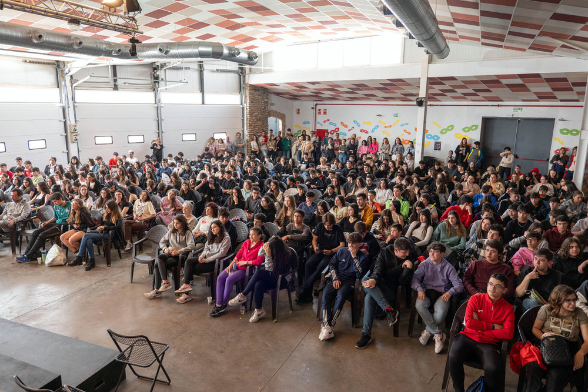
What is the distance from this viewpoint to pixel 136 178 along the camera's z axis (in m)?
9.47

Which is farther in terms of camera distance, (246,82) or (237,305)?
(246,82)

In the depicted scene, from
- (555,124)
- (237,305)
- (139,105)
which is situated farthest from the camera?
(139,105)

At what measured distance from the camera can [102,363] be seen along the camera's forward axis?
11.3 feet

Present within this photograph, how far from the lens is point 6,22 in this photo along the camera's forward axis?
6773 mm

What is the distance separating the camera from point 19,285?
5.62 m

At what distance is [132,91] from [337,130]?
774cm

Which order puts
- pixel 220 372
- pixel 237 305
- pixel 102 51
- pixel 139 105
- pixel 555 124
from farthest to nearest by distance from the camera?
pixel 139 105 → pixel 555 124 → pixel 102 51 → pixel 237 305 → pixel 220 372

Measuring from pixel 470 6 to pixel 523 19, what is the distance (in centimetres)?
71

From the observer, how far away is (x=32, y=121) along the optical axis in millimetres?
11453

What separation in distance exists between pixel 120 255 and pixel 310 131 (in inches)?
453

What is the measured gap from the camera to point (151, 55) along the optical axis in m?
9.01

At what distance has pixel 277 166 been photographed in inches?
471

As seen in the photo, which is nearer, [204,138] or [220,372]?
[220,372]

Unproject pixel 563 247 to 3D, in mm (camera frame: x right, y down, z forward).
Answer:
(2845, 540, 4246)

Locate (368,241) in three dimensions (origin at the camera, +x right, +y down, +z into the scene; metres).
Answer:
(0.92, 0.56, 4.96)

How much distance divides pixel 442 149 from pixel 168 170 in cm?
891

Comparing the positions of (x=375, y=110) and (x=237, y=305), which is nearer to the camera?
(x=237, y=305)

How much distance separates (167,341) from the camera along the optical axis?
4.28m

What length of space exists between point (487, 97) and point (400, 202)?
23.5ft

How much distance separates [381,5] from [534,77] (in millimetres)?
4849

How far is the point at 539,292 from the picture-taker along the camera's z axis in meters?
3.97

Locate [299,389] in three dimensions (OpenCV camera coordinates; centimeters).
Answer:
(5, 171, 354)
